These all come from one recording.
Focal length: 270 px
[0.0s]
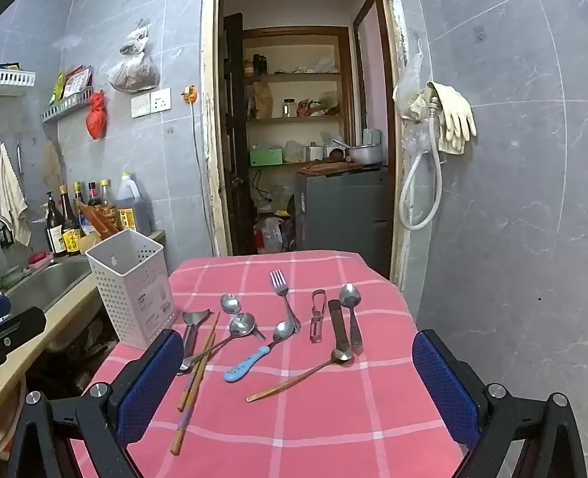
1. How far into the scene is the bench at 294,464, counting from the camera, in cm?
Close to 19 cm.
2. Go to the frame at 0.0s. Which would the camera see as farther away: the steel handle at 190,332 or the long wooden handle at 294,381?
the steel handle
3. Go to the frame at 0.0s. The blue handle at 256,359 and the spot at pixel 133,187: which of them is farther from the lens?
The spot at pixel 133,187 is deeper.
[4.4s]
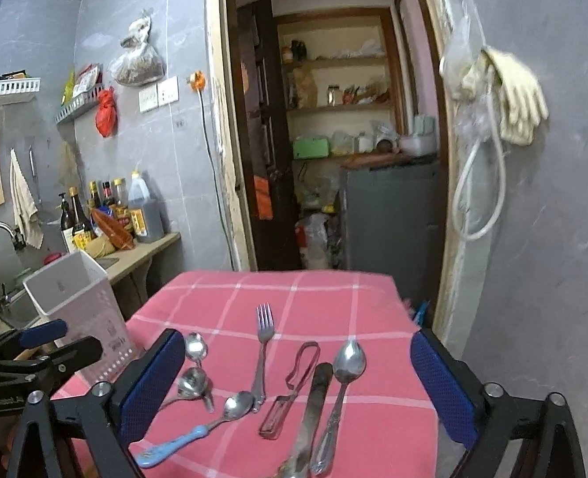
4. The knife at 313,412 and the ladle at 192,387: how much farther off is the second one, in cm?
4 cm more distance.
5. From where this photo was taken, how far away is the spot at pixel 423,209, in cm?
That's 110 cm.
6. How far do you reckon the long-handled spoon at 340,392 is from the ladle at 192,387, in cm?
About 17 cm.
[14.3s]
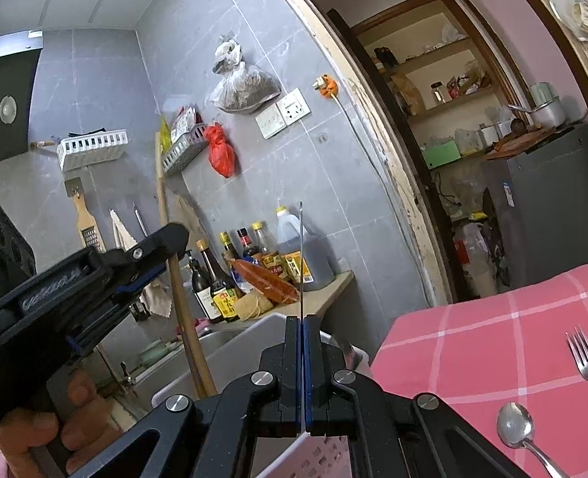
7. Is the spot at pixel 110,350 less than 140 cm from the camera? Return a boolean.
true
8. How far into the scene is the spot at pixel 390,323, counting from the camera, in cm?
76 cm or so.
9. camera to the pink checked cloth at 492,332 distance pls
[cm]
The pink checked cloth at 492,332 sits about 24 cm away.
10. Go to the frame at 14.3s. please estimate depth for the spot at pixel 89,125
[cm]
76 cm.
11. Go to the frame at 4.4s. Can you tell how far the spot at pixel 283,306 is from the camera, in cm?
That's 42 cm.
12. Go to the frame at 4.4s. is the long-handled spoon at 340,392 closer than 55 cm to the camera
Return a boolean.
true
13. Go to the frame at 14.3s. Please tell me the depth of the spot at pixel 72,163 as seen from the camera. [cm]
It's roughly 64 cm from the lens.
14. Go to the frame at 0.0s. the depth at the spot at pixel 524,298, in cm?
47 cm or so.
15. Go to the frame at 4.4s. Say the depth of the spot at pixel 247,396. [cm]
The camera is 26 cm from the spot at pixel 247,396.
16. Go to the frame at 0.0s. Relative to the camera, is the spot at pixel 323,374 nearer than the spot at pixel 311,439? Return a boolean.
false
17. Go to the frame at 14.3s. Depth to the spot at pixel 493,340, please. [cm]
Somewhere near 23 cm.
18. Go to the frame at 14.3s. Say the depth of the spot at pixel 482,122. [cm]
That's 143 cm.
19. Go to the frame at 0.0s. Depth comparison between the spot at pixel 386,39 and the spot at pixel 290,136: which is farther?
The spot at pixel 290,136, I'd say.
